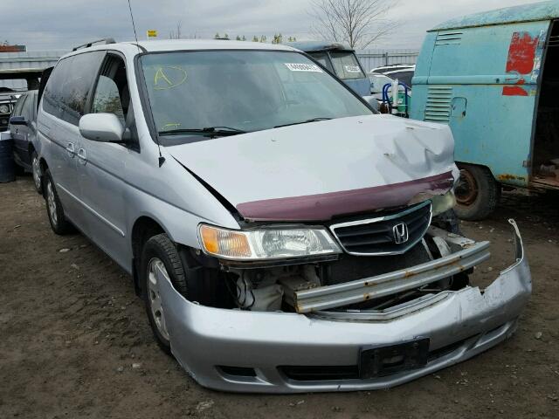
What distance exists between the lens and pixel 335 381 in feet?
8.34

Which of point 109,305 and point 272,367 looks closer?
point 272,367

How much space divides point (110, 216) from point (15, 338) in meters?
1.00

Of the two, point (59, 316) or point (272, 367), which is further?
point (59, 316)

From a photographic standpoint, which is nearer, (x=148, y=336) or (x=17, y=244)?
(x=148, y=336)

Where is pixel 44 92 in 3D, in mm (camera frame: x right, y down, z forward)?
(-2496, -1246, 5750)

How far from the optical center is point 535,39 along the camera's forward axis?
491 cm

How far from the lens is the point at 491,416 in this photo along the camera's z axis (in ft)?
8.23

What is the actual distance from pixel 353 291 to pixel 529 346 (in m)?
1.38

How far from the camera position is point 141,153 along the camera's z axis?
3131 millimetres

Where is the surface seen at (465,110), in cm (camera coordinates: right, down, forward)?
(191, -102, 559)

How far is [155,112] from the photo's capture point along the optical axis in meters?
3.24

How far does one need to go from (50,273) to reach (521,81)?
4.62 m

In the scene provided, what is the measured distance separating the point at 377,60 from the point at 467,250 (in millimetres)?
21015

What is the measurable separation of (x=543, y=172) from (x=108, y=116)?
167 inches

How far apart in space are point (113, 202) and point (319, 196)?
66.6 inches

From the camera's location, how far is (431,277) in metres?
2.61

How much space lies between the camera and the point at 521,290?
2.87m

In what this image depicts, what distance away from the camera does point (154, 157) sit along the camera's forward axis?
2992mm

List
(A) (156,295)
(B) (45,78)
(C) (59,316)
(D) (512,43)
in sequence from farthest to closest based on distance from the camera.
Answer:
(B) (45,78) > (D) (512,43) > (C) (59,316) > (A) (156,295)

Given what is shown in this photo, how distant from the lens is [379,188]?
2594mm

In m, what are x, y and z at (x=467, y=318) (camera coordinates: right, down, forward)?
(0.90, 0.52, 2.60)

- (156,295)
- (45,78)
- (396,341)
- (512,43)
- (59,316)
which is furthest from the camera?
(45,78)
